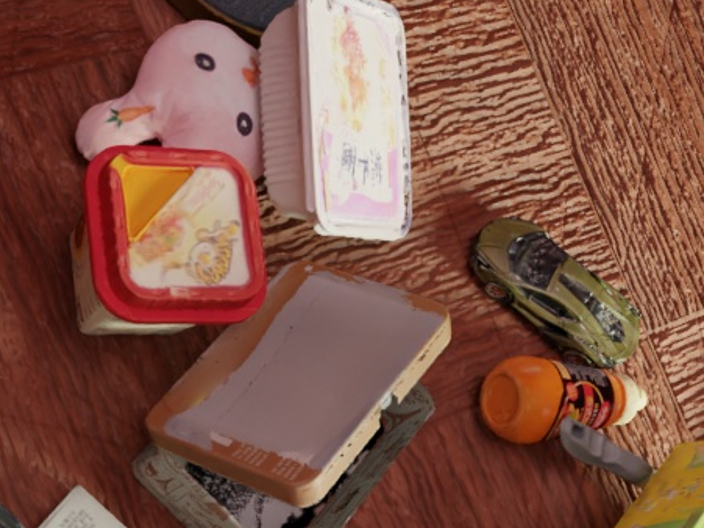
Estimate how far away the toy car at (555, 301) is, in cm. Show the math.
Edges: (477, 233), (632, 354)
Real size ≈ 15.6 cm
Size in pixels = √((632 - 477)² + (354 - 233)²) = 197 px
Focal length ≈ 1430 px
Depth = focal length · real size / size in pixels = 1430 · 15.6 / 197 = 113.2 cm
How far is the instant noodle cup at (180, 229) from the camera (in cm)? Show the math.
Edges: (72, 244), (263, 244)
Real size ≈ 12.5 cm
Size in pixels = 263 - 72 = 191 px
Depth = focal length · real size / size in pixels = 1430 · 12.5 / 191 = 93.6 cm
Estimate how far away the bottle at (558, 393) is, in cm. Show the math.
Edges: (481, 418), (639, 386)
Real size ≈ 12.5 cm
Size in pixels = √((639 - 481)² + (418 - 386)²) = 161 px
Depth = focal length · real size / size in pixels = 1430 · 12.5 / 161 = 111.0 cm
